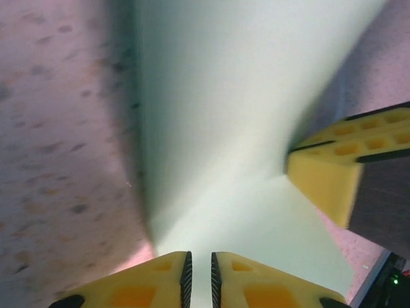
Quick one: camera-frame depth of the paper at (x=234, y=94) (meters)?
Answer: 0.112 meters.
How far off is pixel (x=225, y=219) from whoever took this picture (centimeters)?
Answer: I'd say 12.7 centimeters.
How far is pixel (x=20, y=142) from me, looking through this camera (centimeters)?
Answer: 6.6 centimeters from the camera.
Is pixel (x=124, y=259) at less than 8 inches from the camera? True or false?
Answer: True.
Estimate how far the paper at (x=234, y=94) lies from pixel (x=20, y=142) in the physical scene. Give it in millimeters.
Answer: Around 74 millimeters.
